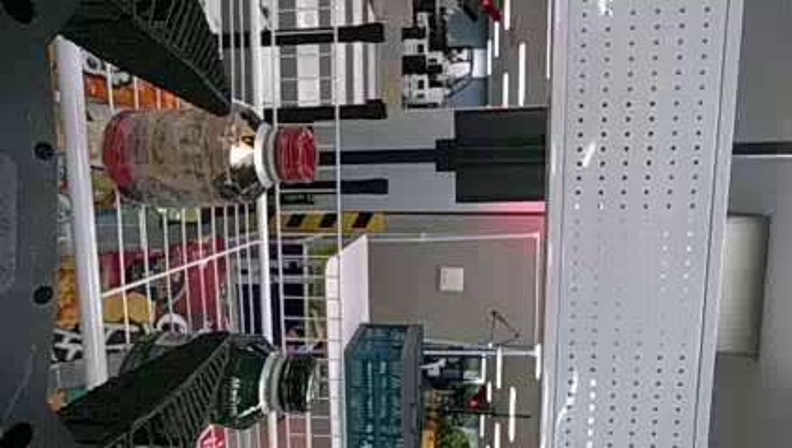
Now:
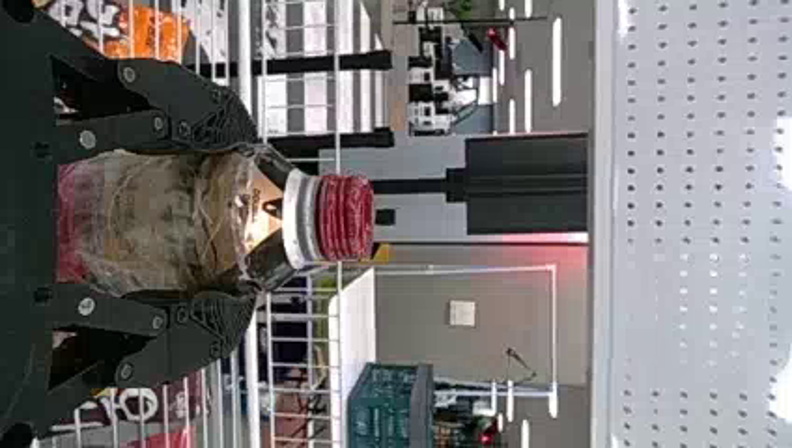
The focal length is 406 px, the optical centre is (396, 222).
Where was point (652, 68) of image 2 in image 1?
[600, 47]
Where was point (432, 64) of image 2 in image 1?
[426, 35]
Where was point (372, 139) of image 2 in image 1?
[365, 110]
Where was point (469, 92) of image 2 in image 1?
[463, 64]
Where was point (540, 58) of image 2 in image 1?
[536, 30]
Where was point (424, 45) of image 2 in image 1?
[418, 16]
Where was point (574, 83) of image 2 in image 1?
hidden
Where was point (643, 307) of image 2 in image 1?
[588, 245]
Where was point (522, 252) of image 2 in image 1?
[509, 222]
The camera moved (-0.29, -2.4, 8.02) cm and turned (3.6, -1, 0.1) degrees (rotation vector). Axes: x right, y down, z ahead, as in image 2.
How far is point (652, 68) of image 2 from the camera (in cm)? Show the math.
In image 1: (600, 47)
Lens distortion: small
Without the rotation = (600, 47) rotated by (-3.6, 1, -0.1) degrees = (603, 75)
Parallax in x = 603 − 652 = -49 px
Pixels from centre = 603 − 396 = 207 px
Depth = (focal length × move right − pixels from centre × move ahead) ÷ parallax = (406 × (-0.29) − 207 × 8.02) ÷ (-49) = (-117.74 − 1660.14) ÷ (-49) = -1777.88 ÷ (-49) = 36.3 cm
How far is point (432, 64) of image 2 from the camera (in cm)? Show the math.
In image 1: (426, 35)
Lens distortion: small
Without the rotation = (426, 35) rotated by (-3.6, 1, -0.1) degrees = (432, 65)
Parallax in y = 65 − 64 = 1 px, too small to triangulate
Estimated depth ≈ 877.7 cm
